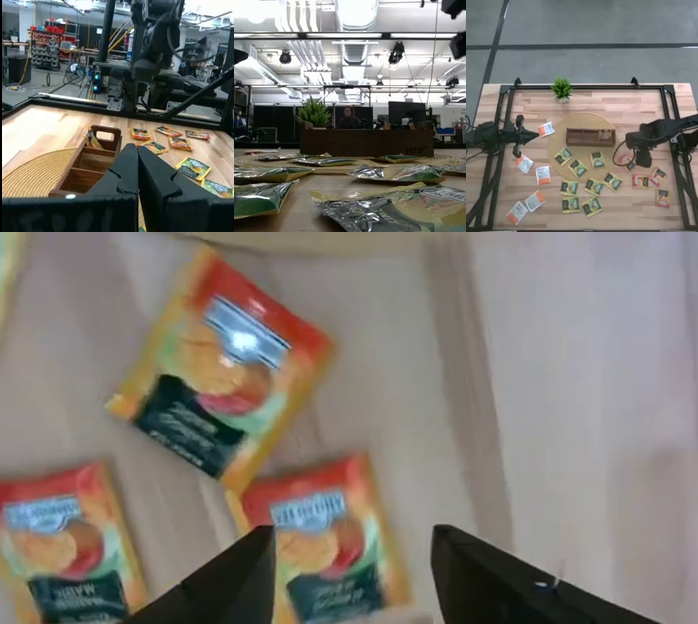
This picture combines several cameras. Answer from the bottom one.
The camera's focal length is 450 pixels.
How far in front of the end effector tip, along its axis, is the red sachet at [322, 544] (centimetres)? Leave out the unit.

8.4

